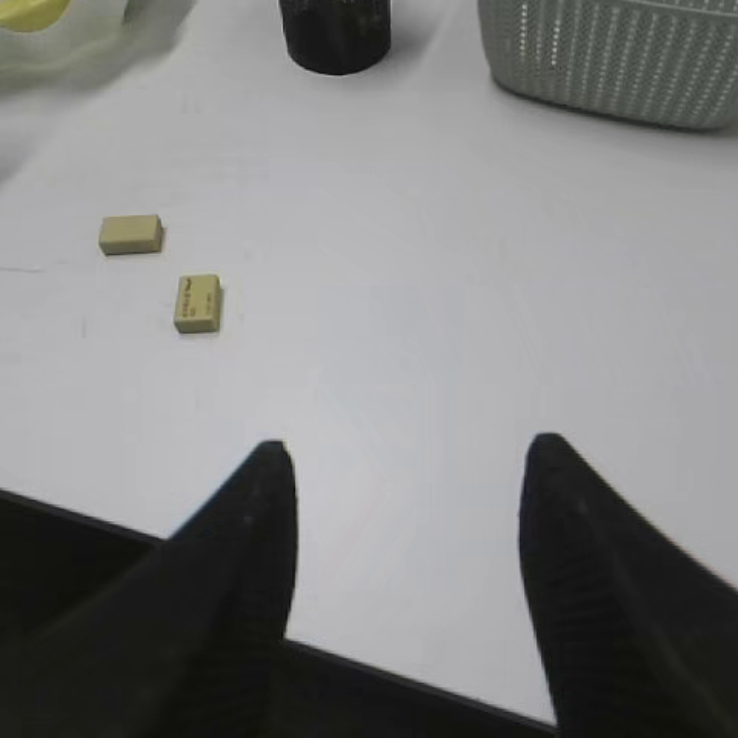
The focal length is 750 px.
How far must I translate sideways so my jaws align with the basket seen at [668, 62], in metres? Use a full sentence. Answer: Seen from the wrist camera, the basket seen at [668, 62] is offset from the fingertips by 0.15 metres to the right.
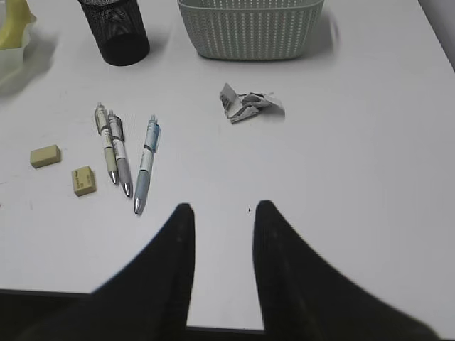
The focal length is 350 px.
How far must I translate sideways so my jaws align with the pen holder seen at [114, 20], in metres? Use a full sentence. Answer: Seen from the wrist camera, the pen holder seen at [114, 20] is offset from the fingertips by 0.14 metres to the left.
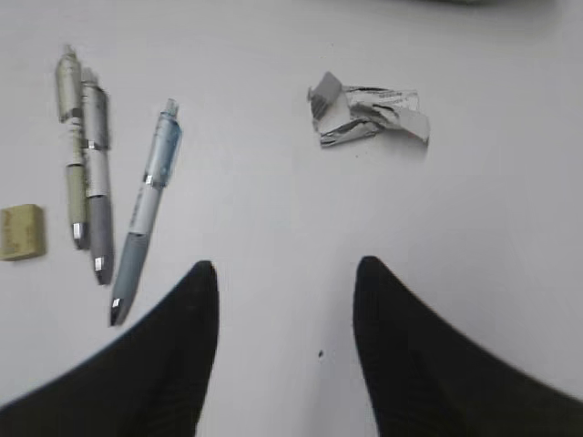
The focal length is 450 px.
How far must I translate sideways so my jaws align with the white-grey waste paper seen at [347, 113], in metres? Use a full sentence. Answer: Seen from the wrist camera, the white-grey waste paper seen at [347, 113] is offset from the fingertips by 0.04 metres to the right.
